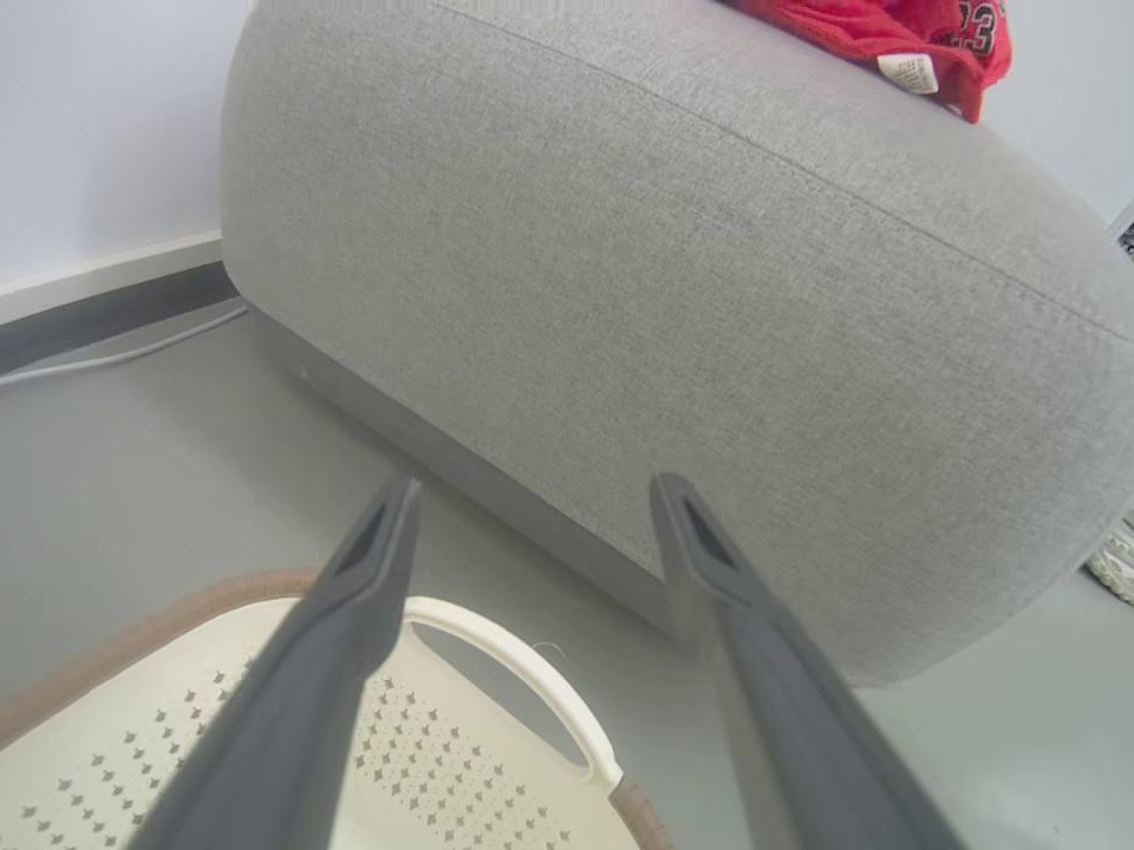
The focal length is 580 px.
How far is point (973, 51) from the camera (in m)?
0.312
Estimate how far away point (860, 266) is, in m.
0.234
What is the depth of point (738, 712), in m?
0.068
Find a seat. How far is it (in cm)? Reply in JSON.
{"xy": [732, 295], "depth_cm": 25.2}
